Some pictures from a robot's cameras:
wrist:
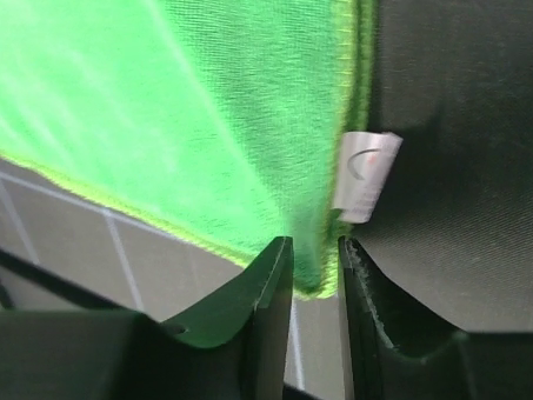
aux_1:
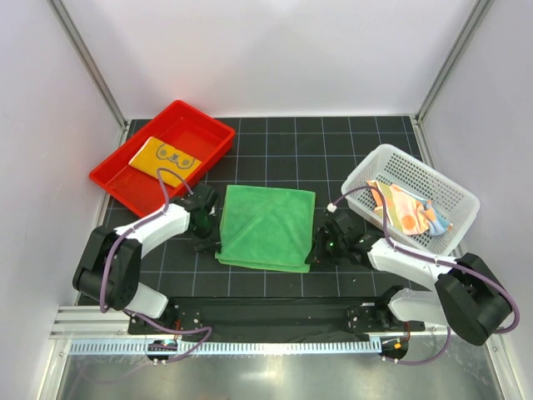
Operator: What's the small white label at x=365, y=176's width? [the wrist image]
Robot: 15 mm
